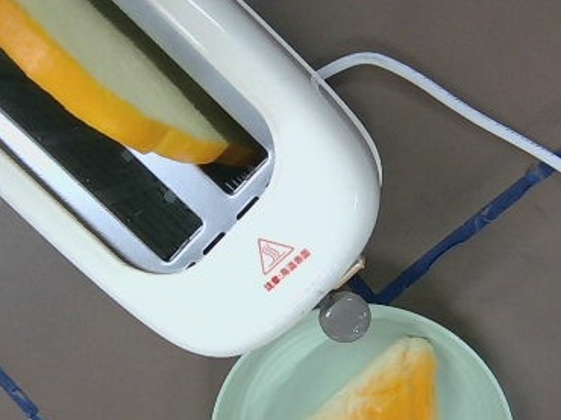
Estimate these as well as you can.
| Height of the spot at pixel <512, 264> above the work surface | 0 mm |
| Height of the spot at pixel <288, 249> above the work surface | 157 mm |
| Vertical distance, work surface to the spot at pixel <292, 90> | 155 mm |
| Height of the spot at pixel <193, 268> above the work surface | 155 mm |
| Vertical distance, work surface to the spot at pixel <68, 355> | 0 mm |
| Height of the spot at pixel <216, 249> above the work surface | 155 mm |
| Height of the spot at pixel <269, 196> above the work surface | 156 mm |
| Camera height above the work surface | 449 mm |
